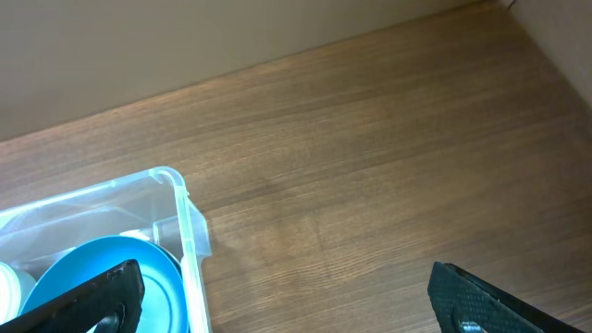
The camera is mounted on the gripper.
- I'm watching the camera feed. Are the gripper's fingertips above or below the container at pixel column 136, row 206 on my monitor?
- below
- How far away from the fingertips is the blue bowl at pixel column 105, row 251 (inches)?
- 14.5 inches
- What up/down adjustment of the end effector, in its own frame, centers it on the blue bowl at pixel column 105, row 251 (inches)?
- 7.1 inches down
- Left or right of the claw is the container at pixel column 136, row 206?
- left
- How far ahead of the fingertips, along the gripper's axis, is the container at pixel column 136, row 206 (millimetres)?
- 242 millimetres
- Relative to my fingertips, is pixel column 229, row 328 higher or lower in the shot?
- lower
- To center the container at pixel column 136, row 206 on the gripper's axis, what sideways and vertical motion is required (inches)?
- 7.7 inches to the left and 5.1 inches down
